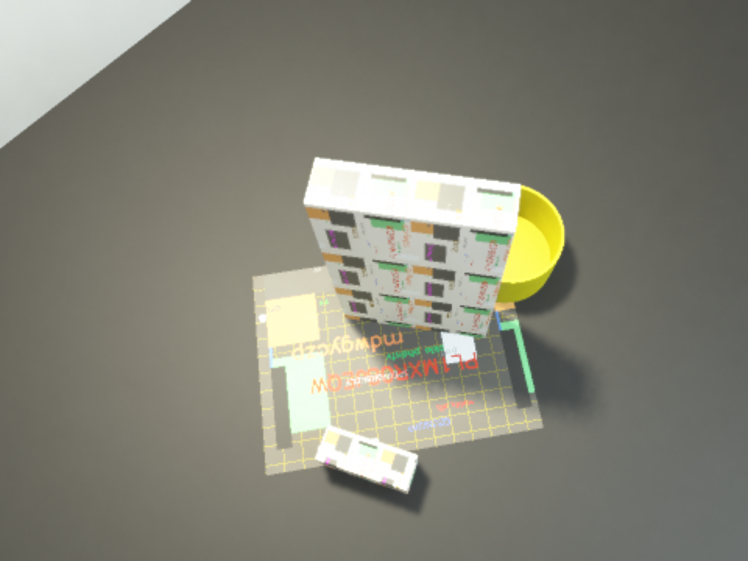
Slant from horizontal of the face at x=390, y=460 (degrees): 0 deg
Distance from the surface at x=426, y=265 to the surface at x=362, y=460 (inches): 7.8 in
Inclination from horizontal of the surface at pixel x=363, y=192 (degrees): 0 deg
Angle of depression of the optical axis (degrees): 67 deg
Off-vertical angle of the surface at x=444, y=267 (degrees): 0 deg
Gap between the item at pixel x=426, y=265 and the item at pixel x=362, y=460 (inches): 4.8 in
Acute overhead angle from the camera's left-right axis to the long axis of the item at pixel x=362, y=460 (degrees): 20 deg
